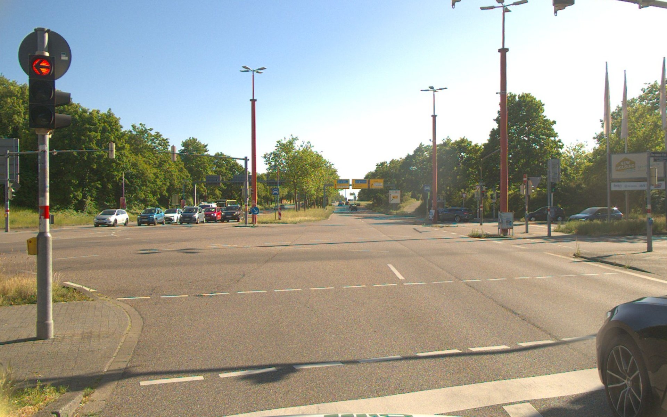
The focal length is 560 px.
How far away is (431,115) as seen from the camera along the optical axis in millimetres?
54930

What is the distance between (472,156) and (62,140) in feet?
160

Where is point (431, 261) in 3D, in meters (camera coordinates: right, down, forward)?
(2.68, 1.56, 16.18)

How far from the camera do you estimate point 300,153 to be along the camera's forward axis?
79507 millimetres

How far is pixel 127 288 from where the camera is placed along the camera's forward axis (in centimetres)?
1088

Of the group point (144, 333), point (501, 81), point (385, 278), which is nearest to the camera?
point (144, 333)

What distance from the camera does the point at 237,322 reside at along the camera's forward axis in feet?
25.1

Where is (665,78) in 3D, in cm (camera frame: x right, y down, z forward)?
(1988, -734, 3413)

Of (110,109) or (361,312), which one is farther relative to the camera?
(110,109)

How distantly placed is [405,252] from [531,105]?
51.9m

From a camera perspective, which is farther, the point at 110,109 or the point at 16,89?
the point at 16,89

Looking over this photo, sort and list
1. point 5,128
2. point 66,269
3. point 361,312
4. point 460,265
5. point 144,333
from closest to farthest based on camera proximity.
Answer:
point 144,333 → point 361,312 → point 66,269 → point 460,265 → point 5,128

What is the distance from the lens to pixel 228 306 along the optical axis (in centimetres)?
894

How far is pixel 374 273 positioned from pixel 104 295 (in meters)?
6.02

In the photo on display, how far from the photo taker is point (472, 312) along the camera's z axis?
8.48m

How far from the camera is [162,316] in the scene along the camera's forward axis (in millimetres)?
8179

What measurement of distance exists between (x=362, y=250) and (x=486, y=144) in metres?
53.9

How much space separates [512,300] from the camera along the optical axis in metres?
9.61

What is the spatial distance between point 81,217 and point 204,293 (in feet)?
202

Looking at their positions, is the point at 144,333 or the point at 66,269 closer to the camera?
the point at 144,333

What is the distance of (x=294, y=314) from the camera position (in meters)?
8.34

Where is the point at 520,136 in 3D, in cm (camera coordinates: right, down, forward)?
(2088, -754, 6439)

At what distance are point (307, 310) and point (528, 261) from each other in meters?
9.89
